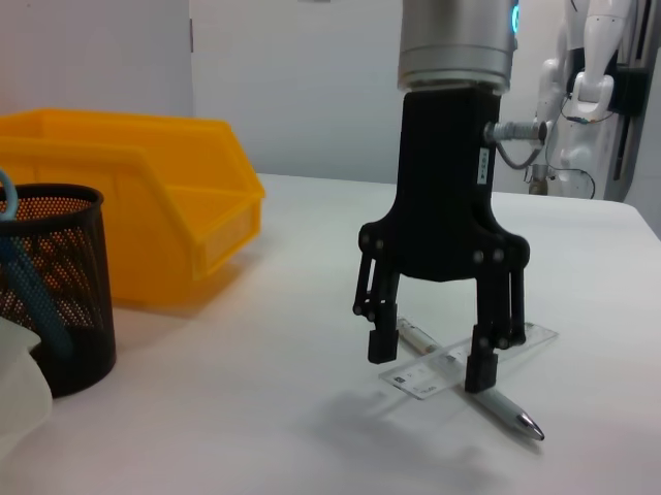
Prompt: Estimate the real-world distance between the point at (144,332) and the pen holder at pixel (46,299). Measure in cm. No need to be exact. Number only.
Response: 10

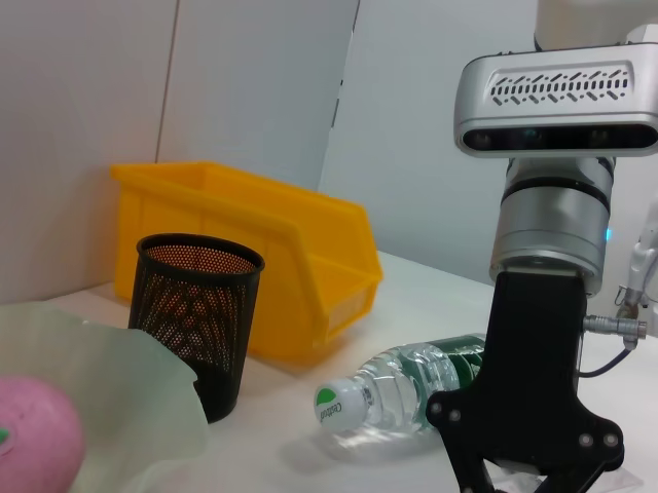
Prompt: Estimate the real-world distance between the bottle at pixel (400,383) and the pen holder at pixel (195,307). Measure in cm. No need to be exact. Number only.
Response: 14

